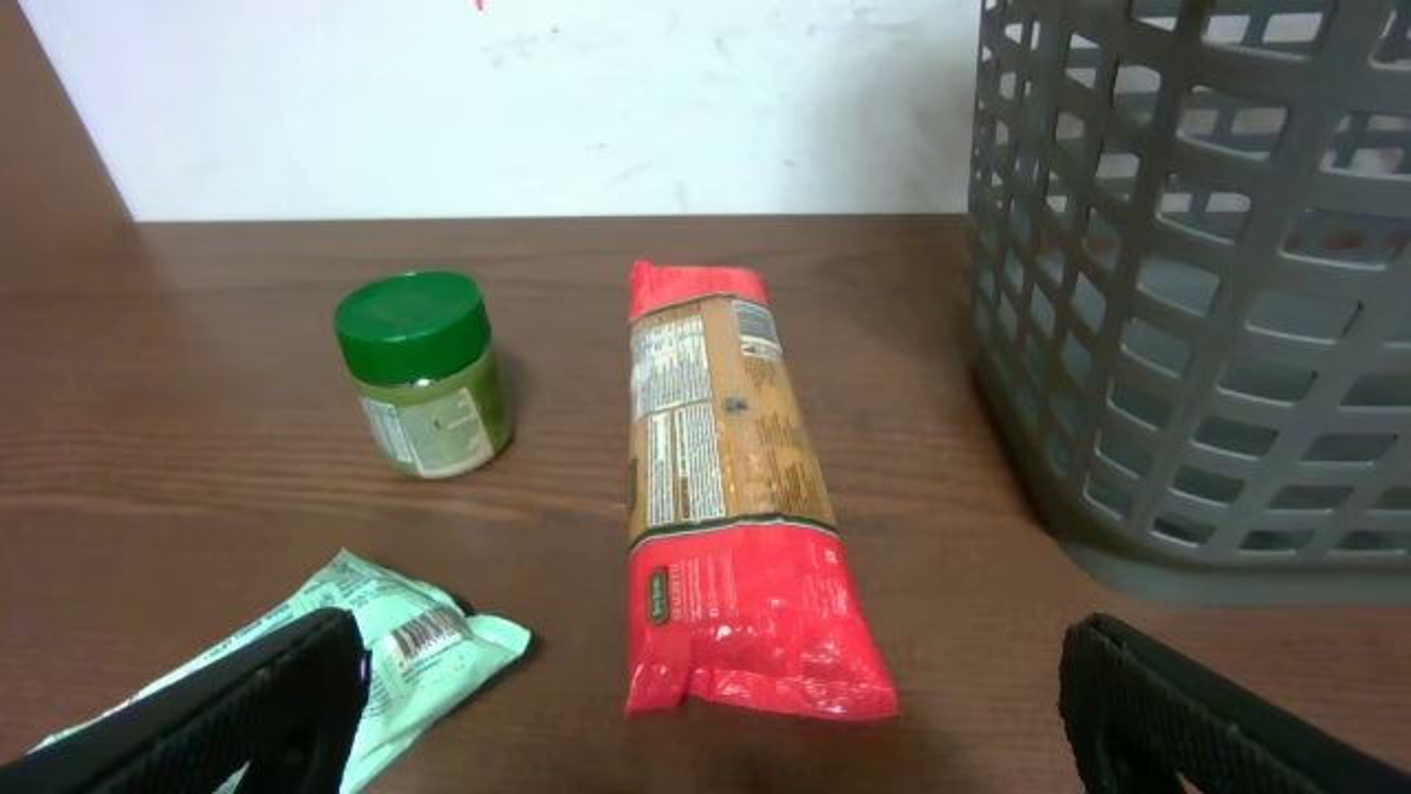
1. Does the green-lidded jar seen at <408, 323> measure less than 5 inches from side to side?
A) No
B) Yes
B
